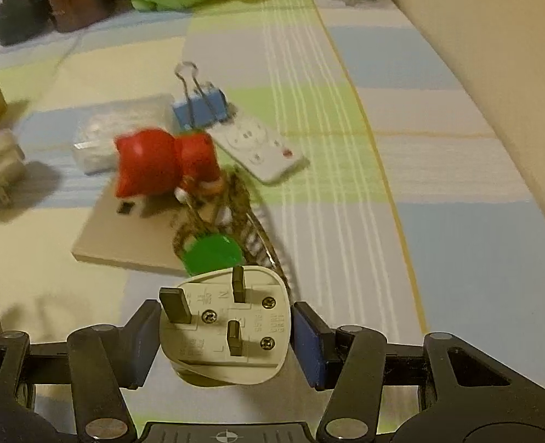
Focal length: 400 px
Operator: How far away from the viewer does the spot at pixel (x=500, y=299) sit (inches)?
Robot: About 8.5 inches from the camera.
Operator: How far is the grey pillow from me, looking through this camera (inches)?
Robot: This image doesn't seem to have a grey pillow in it.
Operator: How far are the spot at pixel (x=121, y=125) and the white plug at (x=227, y=326) from each other (inches)?
Robot: That's roughly 9.3 inches.
Operator: From where this photo was taken, how far away is the spot at pixel (x=526, y=272) (inches)?
Robot: Looks like 8.9 inches.
